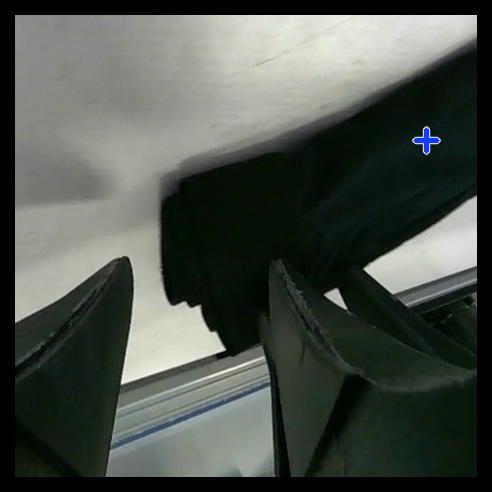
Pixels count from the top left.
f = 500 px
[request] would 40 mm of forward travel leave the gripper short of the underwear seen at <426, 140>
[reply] Yes.
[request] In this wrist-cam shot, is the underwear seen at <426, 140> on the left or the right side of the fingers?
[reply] Right.
